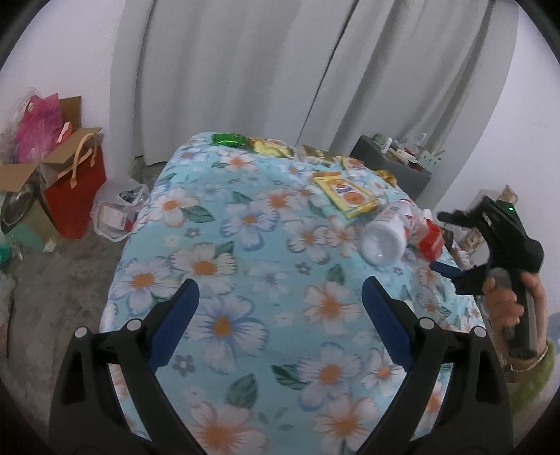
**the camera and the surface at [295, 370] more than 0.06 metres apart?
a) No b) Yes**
b) Yes

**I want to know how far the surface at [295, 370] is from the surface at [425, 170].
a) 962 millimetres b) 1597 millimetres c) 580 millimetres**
b) 1597 millimetres

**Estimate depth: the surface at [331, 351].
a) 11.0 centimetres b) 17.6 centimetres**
b) 17.6 centimetres

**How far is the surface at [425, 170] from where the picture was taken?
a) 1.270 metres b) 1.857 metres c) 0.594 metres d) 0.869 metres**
a) 1.270 metres

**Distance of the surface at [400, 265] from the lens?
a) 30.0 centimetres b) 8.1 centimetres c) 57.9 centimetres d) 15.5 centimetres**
a) 30.0 centimetres

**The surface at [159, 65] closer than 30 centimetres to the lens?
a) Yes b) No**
b) No

